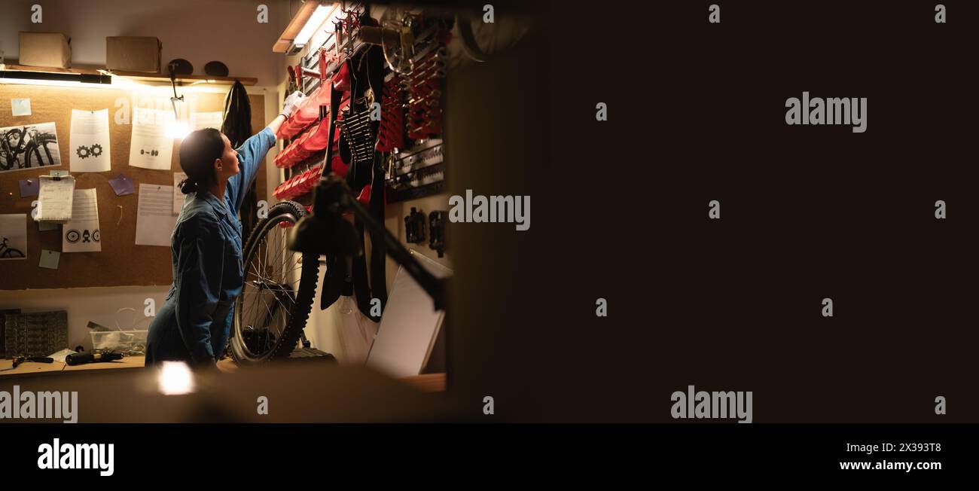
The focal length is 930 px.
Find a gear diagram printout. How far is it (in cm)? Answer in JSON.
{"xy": [90, 141], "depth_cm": 459.3}
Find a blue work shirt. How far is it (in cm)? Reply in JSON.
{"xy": [206, 267], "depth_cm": 305.0}
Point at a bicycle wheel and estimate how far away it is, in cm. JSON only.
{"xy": [273, 290], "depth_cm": 420.6}
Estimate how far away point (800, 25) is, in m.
2.310
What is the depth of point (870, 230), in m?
2.266
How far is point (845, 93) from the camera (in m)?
2.283
